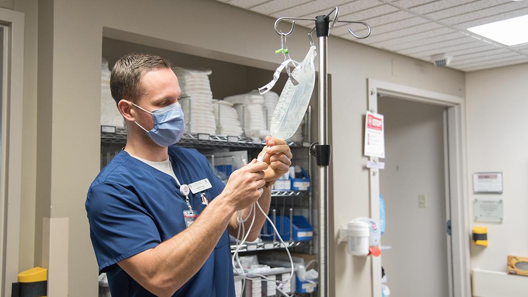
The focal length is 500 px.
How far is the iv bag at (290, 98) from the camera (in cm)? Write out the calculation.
Edges: (315, 46), (276, 138)
Real size: about 29.1 cm
Size in the image = sqrt((315 - 276)^2 + (138 - 46)^2) = 100 px
Distance from the camera = focal length * real size / size in the image = 500 * 29.1 / 100 = 145.5 cm
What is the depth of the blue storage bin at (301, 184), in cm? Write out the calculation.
Edges: (291, 184), (310, 184)
Real size: about 12.3 cm
Size in the image = 310 - 291 = 19 px
Distance from the camera = focal length * real size / size in the image = 500 * 12.3 / 19 = 323.7 cm
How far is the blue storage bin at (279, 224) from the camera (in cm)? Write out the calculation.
Edges: (262, 227), (291, 228)
Real size: about 18.8 cm
Size in the image = sqrt((291 - 262)^2 + (228 - 227)^2) = 29 px
Distance from the camera = focal length * real size / size in the image = 500 * 18.8 / 29 = 324.1 cm
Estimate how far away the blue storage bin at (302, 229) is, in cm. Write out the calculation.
Edges: (302, 215), (302, 241)
Real size: about 16.8 cm
Size in the image = 241 - 215 = 26 px
Distance from the camera = focal length * real size / size in the image = 500 * 16.8 / 26 = 323.1 cm
